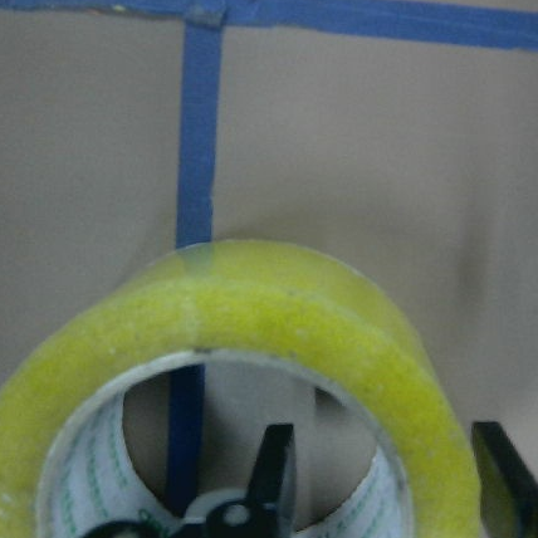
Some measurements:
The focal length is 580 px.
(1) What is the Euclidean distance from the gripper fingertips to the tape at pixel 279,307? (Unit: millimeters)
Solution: 68
